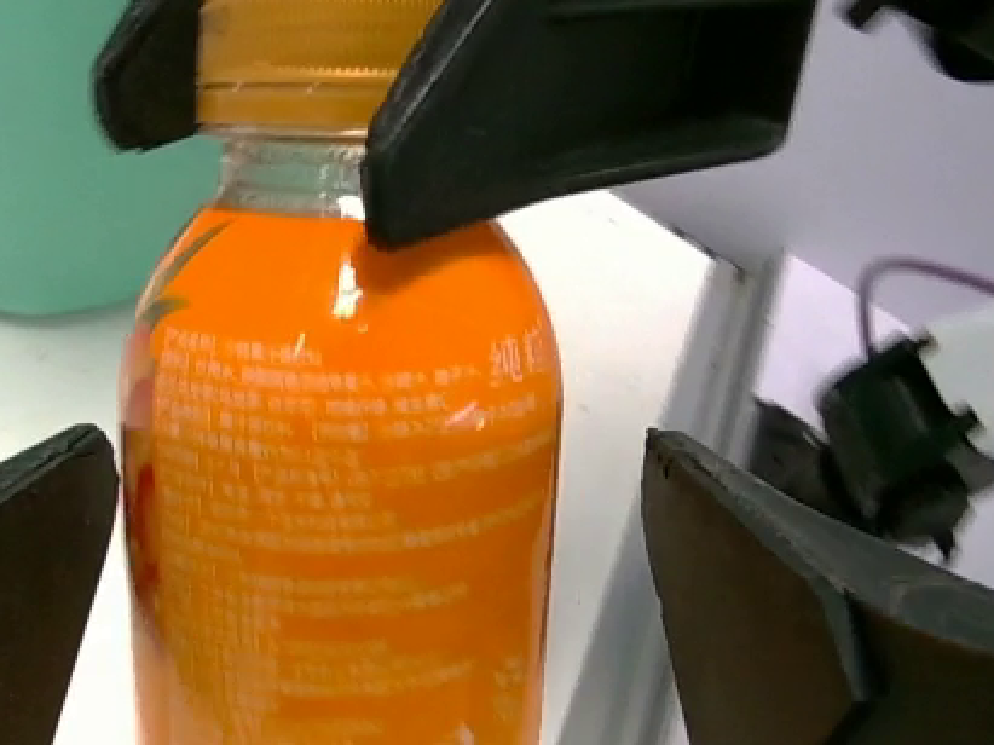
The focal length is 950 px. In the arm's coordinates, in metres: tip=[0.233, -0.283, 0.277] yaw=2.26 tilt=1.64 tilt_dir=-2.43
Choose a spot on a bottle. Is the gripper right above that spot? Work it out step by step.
Bottle: pixel (342, 405)
Spot straight below the gripper: (373, 449)
Error right in the picture ≈ -0.016 m
Error up in the picture ≈ -0.021 m (measured parallel to the ground, though from here the point appears above the landing spot)
Picture right, in the arm's axes = (cos(yaw), sin(yaw)) = (cos(2.26), sin(2.26)) = (-0.636, 0.772)
Picture up, in the arm's axes = (-sin(yaw), cos(yaw)) = (-0.772, -0.636)
Move = error right * picture right + error up * picture up = -0.016 * (-0.636, 0.772) + (-0.021) * (-0.772, -0.636) = (0.026, 0.001) m
Goal = tip + move = (0.233, -0.283) + (0.026, 0.001) = (0.259, -0.282) m
Distance to move = sqrt(0.026^2 + 0.001^2) = 0.026 m
Lined up (within 0.02 m)? 0.026 >= 0.02, so no
